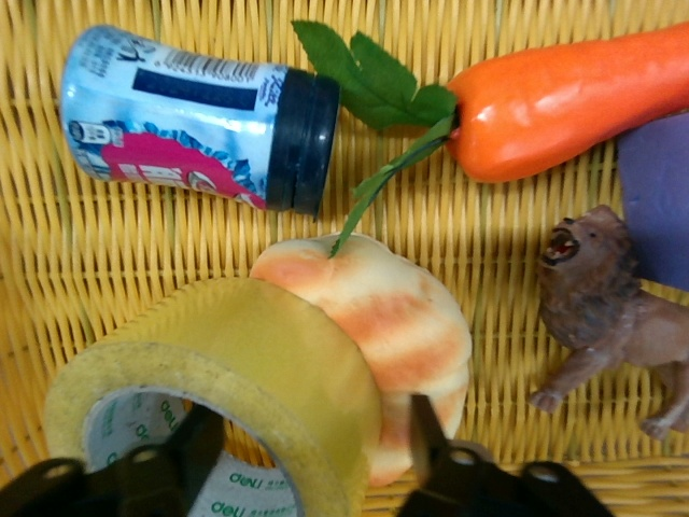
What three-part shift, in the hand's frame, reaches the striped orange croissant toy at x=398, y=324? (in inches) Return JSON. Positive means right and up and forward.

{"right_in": 1.1, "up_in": 1.5, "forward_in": -0.6}

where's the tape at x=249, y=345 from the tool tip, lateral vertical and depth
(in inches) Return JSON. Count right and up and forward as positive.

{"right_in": -0.7, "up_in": 1.6, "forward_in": -1.5}

